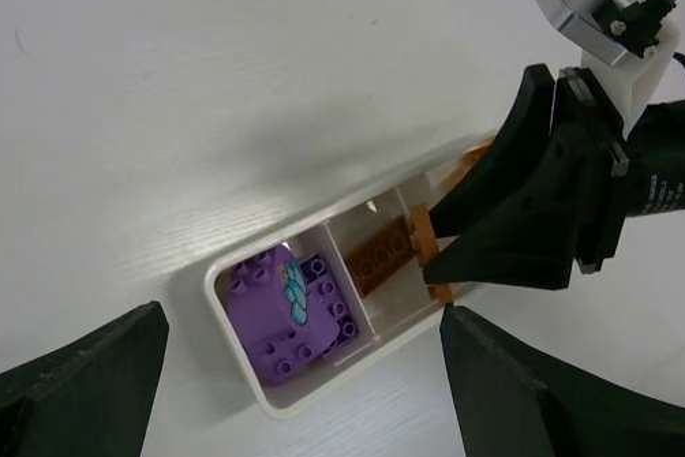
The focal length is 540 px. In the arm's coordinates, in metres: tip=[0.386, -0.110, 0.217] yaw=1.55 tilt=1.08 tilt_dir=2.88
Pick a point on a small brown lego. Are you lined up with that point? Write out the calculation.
Small brown lego: at (385, 251)
Going straight down, the gripper lands at: (180, 327)
Offset right in the image ≈ 0.143 m
Offset up in the image ≈ 0.053 m
Image right, in the arm's axes = (cos(yaw), sin(yaw)) = (cos(1.55), sin(1.55)) = (0.021, 1.000)
Image up, in the arm's axes = (-sin(yaw), cos(yaw)) = (-1.000, 0.021)
Move = offset right · image right + offset up · image up = 0.143 · (0.021, 1.000) + 0.053 · (-1.000, 0.021) = (-0.050, 0.144) m
Goal = tip + move = (0.386, -0.110) + (-0.050, 0.144) = (0.336, 0.034) m
Distance to move = √((-0.050)² + 0.144²) = 0.152 m
Lined up (within 0.02 m)? 0.152 ≥ 0.02, so no
